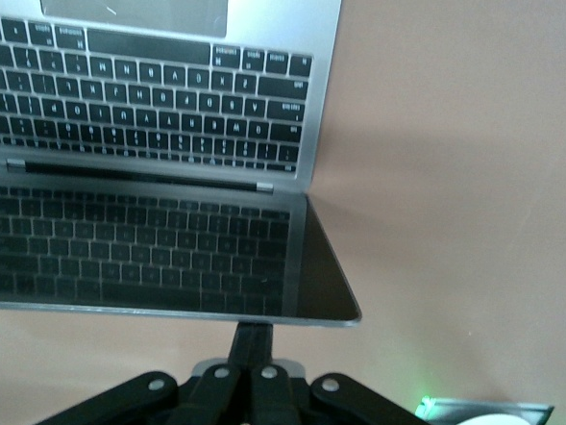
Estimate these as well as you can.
Query: What's the depth of pixel (426, 359) in this frame?
Result: 47.2 cm
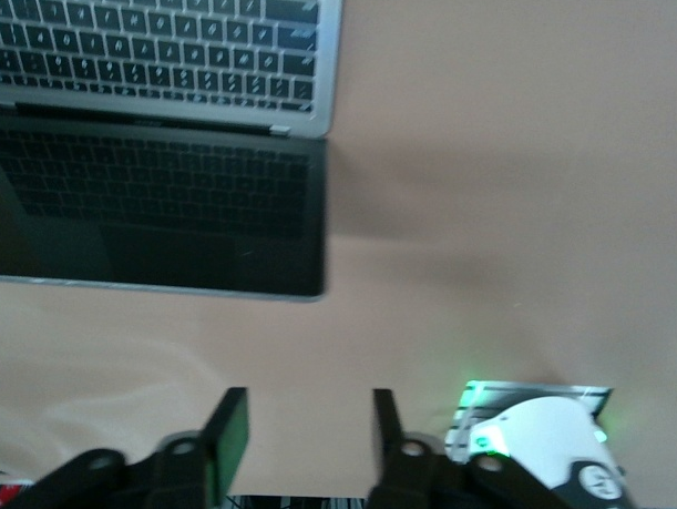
Query: What's the depth of pixel (594, 156) in this frame?
Result: 39.4 cm
